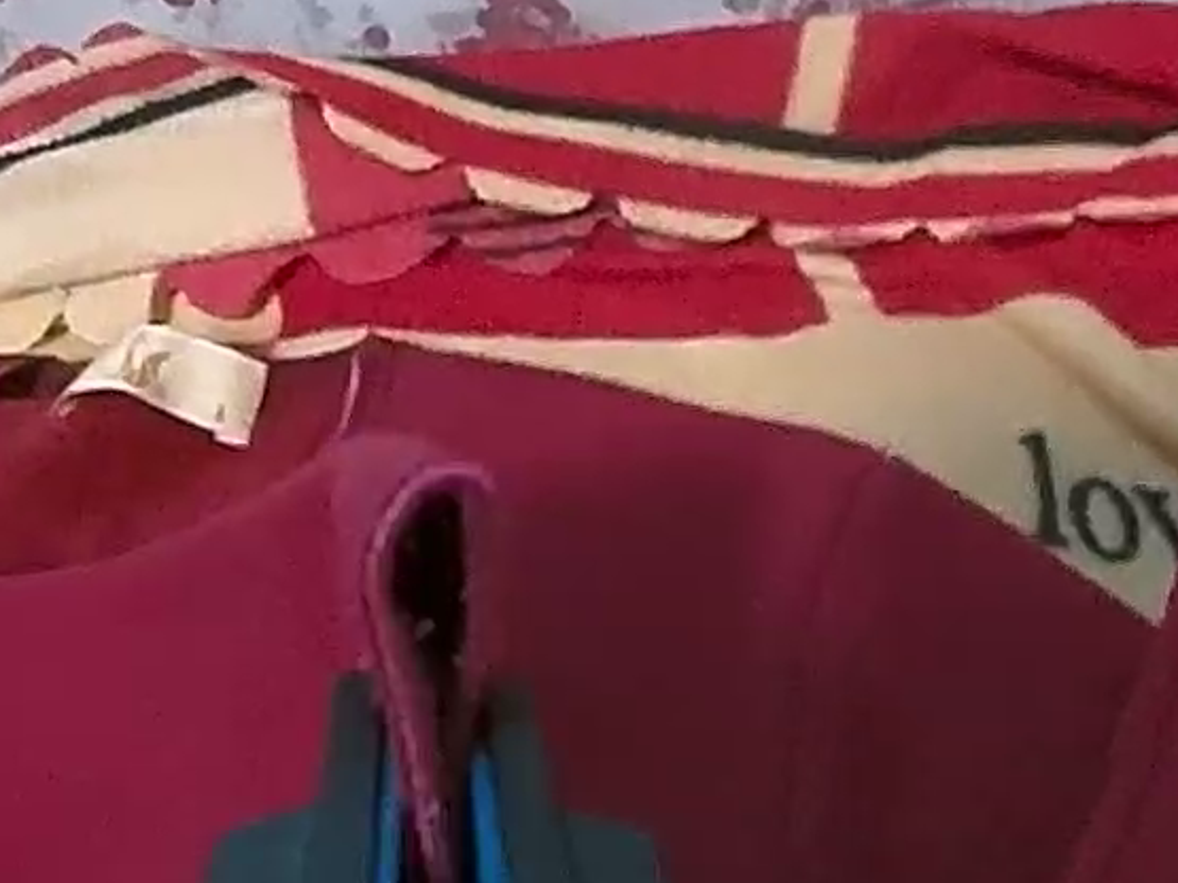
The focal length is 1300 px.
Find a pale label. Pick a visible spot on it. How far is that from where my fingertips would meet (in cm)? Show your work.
Where the fingertips would meet: pixel (422, 736), depth ≈ 12.9 cm
Pale label: pixel (172, 393), depth ≈ 27.6 cm
Ahead = object depth - fingertip depth = 27.6 - 12.9 = 14.7 cm
Right of the fingertips ≈ -5.2 cm
Down from the fingertips ≈ -3.3 cm
Total distance = sqrt(ahead^2 + right^2 + down^2) = sqrt(14.7^2 + (-5.2)^2 + (-3.3)^2) = 15.9 cm
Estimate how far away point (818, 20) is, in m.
0.276
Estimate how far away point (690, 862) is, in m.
0.143
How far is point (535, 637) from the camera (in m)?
0.171
